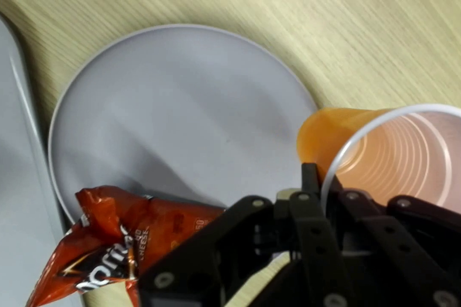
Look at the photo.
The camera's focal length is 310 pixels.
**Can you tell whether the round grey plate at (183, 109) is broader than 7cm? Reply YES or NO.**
YES

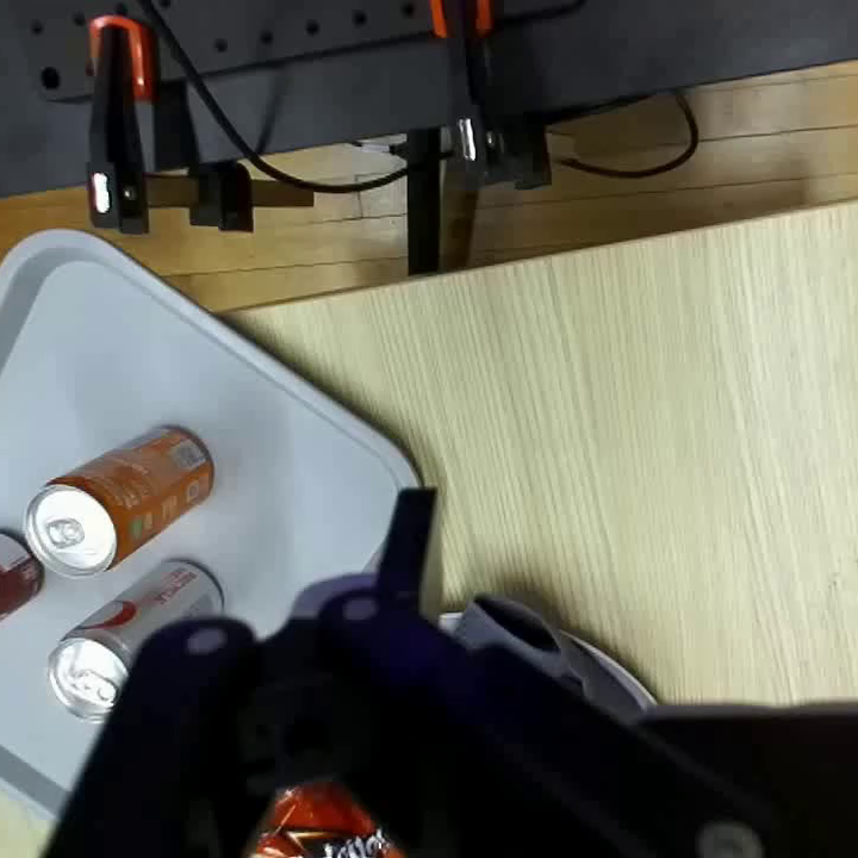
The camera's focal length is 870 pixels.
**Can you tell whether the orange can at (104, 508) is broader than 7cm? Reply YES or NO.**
NO

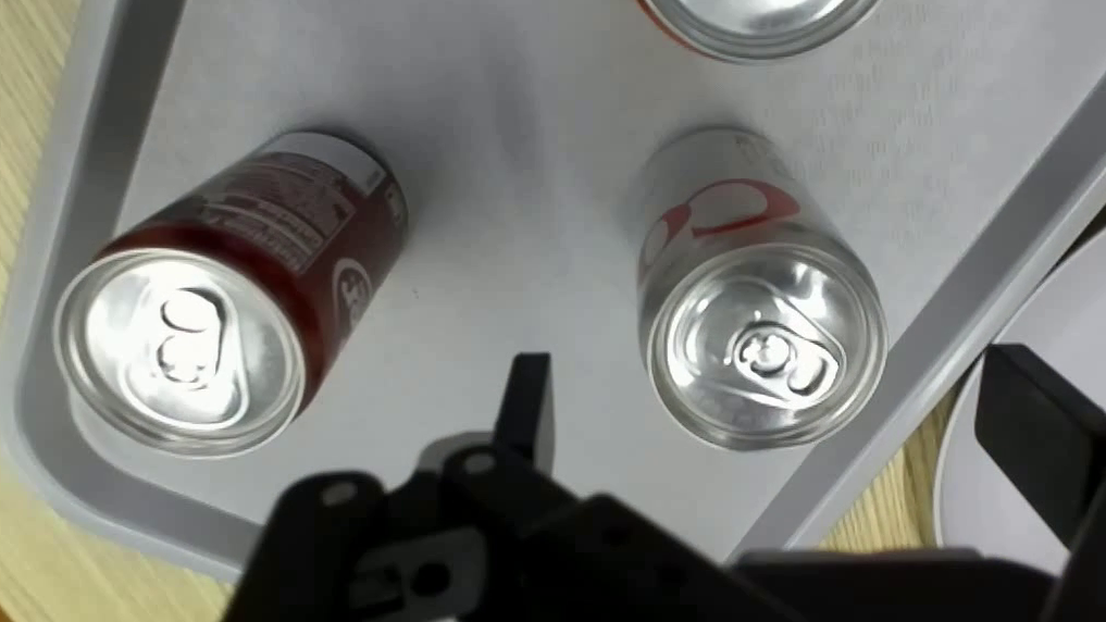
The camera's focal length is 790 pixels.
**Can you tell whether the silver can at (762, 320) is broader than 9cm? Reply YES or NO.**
NO

